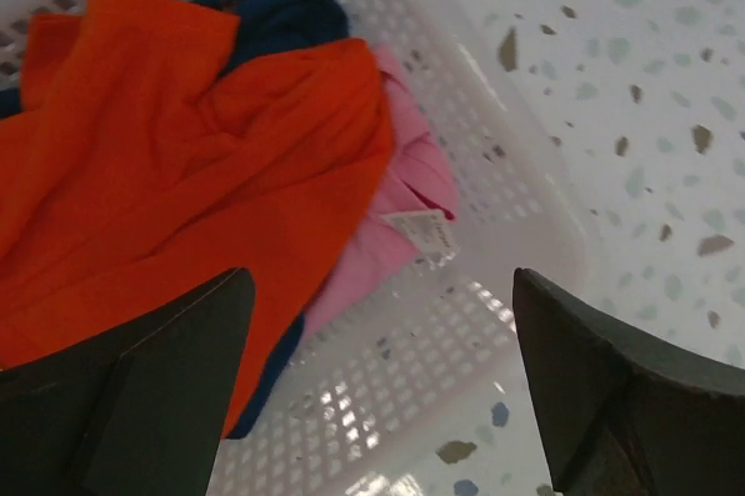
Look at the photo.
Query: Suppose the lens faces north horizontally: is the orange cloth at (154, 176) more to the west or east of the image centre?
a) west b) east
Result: a
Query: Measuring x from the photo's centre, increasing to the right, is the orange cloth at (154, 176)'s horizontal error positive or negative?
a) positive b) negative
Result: b
